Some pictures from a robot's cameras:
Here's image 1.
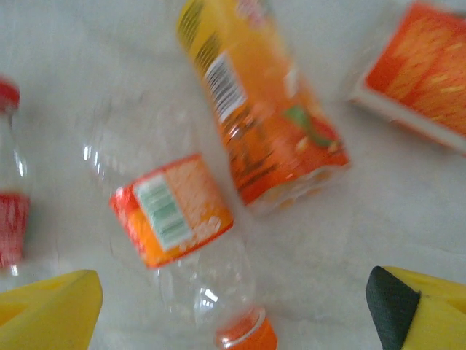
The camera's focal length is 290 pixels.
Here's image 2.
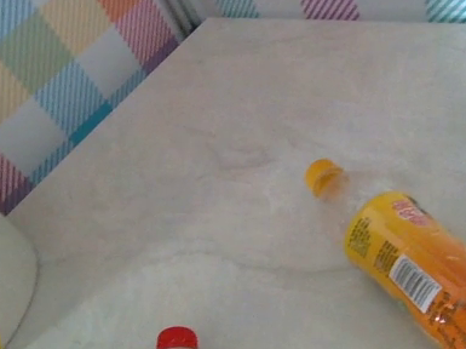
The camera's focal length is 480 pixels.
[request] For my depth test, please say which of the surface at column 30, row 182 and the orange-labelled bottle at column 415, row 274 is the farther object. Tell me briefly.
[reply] I think the surface at column 30, row 182.
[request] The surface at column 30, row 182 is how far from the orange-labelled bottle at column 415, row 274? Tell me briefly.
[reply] I get 60.2 cm.
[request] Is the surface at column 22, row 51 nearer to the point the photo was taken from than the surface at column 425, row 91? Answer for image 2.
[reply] Nope
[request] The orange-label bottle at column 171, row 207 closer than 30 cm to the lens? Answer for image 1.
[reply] Yep
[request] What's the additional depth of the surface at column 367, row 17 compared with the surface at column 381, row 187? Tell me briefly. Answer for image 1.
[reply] Around 2.9 cm deeper.
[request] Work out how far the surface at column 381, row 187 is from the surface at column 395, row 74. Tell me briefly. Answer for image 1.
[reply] Best guess: 7.1 cm.
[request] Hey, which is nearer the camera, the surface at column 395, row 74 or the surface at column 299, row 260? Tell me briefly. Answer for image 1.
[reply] The surface at column 395, row 74, by the look of it.
